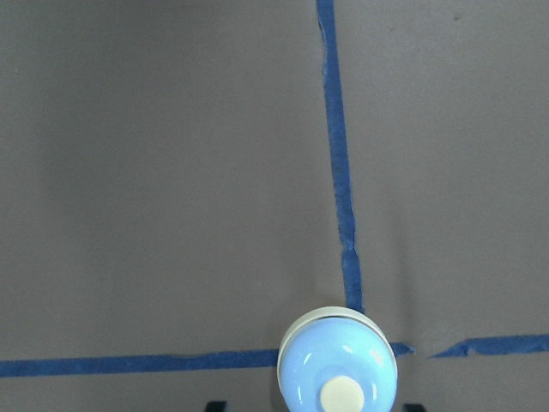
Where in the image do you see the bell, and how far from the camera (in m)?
(338, 368), 0.185 m

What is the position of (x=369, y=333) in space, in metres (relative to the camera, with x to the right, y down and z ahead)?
(0.047, 0.064, 0.198)

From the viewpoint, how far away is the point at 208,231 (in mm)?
233

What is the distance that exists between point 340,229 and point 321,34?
114 millimetres

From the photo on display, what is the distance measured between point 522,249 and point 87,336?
10.09 inches

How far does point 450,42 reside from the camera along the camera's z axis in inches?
8.90

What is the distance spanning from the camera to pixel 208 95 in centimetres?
23.5

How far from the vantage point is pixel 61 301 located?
0.238 m

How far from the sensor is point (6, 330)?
240 mm

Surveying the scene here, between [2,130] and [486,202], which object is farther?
[2,130]

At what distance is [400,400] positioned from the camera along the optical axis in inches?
8.77

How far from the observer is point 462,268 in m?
0.223

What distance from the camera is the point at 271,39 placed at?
0.764ft

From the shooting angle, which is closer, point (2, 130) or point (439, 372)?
point (439, 372)

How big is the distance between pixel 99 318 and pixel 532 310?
0.248m

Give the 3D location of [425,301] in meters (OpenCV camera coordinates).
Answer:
(0.085, 0.055, 0.223)

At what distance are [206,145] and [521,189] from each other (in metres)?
0.181
